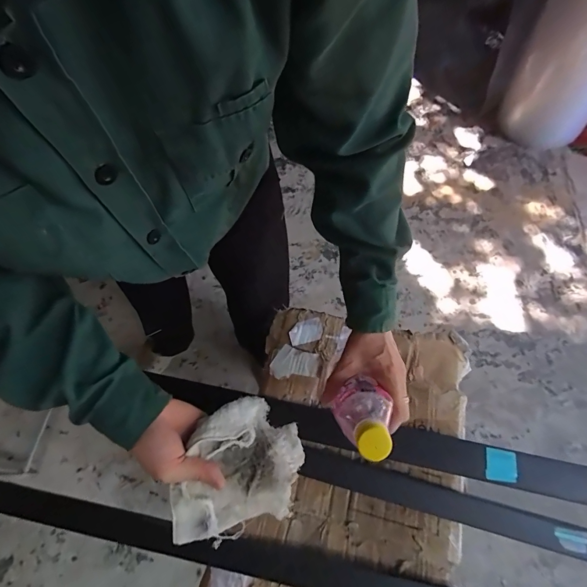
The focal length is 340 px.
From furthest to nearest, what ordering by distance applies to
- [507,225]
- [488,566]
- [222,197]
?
[507,225], [488,566], [222,197]

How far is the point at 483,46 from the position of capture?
1.991m

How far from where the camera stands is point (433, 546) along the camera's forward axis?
46.4cm

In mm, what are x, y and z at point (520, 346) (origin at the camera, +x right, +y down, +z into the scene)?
(785, 184, 1172)

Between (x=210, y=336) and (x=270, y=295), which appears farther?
(x=210, y=336)

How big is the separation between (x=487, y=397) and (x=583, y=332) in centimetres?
43.3

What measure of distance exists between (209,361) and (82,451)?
481mm

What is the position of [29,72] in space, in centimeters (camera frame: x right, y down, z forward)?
(-12.4, -10.4, 16.0)

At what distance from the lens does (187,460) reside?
0.316 meters

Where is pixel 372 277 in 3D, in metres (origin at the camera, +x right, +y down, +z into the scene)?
(0.089, -0.017, 0.381)

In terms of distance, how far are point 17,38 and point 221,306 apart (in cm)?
117.5

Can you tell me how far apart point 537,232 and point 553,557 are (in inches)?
42.23

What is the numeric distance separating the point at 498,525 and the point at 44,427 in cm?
130.1

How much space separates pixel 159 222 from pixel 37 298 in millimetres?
124

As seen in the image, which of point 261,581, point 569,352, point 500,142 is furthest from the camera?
point 500,142

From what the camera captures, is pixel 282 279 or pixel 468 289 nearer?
pixel 282 279

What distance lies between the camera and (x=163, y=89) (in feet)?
0.639

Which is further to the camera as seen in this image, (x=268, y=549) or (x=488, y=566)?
(x=488, y=566)

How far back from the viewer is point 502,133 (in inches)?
65.52

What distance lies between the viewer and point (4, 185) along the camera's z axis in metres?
0.203

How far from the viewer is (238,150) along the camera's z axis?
25.9 cm

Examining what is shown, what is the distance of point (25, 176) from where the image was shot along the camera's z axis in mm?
205

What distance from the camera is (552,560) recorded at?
917 millimetres
